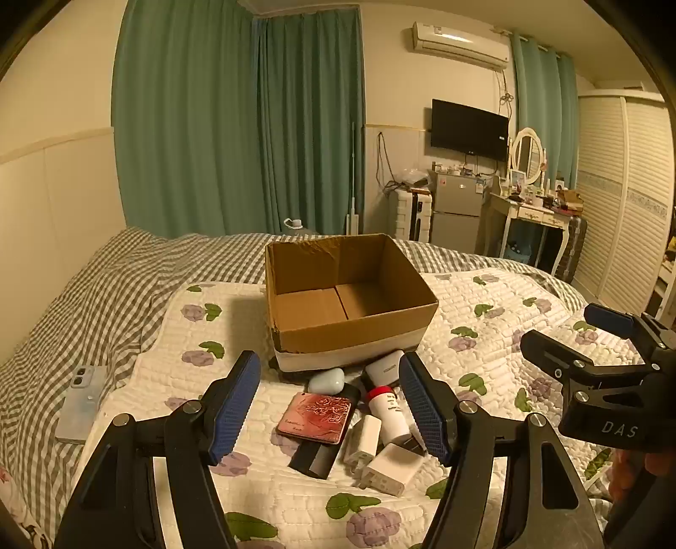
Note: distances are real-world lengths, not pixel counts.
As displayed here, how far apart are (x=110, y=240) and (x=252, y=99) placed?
177.1 centimetres

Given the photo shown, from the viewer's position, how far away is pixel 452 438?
6.4 centimetres

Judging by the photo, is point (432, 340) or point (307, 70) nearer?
point (432, 340)

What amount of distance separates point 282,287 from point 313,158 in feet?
6.485

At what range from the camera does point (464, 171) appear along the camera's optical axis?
161.7 cm

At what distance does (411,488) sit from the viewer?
204mm

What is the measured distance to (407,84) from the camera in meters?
1.583

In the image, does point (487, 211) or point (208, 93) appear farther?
point (487, 211)

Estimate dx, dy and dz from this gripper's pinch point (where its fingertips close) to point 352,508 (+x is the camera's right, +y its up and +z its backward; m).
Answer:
(0.021, -0.153, -0.033)

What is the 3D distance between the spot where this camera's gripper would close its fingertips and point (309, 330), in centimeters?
15.1

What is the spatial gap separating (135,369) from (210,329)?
0.146 m

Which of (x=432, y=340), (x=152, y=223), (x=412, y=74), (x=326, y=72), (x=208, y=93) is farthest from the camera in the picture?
(x=326, y=72)

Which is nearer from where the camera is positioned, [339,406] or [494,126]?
[339,406]

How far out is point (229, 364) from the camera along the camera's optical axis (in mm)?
329

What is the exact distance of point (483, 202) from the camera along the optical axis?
187.2 cm

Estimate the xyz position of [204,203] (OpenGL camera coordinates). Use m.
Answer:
(-0.728, 0.502, -1.346)

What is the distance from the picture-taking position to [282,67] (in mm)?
1649

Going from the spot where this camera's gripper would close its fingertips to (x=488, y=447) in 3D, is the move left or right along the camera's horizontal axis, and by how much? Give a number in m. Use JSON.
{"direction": "right", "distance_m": 0.047}

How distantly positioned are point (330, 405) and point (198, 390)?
162mm

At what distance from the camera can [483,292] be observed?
0.467 m

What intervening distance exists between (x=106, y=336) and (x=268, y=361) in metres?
0.296

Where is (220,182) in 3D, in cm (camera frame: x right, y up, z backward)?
(-71.0, 70.3, -150.3)

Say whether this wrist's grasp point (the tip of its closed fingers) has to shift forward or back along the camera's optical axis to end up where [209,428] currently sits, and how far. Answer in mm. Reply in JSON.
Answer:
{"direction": "back", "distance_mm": 64}

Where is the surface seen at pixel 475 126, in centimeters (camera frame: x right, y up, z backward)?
(121.2, 133.9, -158.1)

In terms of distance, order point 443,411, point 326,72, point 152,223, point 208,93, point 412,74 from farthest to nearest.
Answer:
point 326,72, point 412,74, point 208,93, point 152,223, point 443,411

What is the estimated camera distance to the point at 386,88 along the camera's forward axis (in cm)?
164.4

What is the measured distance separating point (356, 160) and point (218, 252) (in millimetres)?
1840
